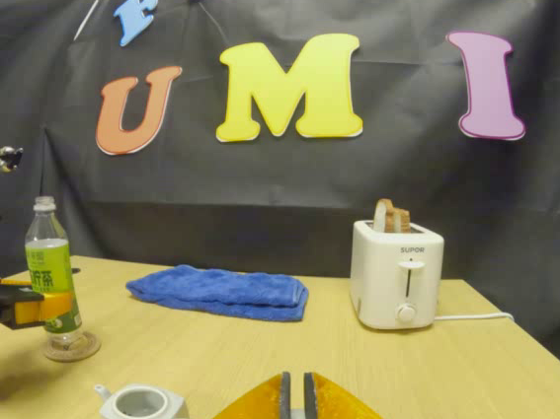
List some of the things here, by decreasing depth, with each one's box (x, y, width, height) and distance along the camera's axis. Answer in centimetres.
orange letter: [96, 66, 86, 89]; 79.2 cm
yellow letter: [216, 34, 146, 108]; 64.3 cm
blue towel: [126, 265, 182, 56]; 55.9 cm
purple letter: [446, 32, 79, 108]; 52.8 cm
white toaster: [350, 221, 93, 108]; 44.7 cm
round coaster: [43, 331, 58, 31]; 35.2 cm

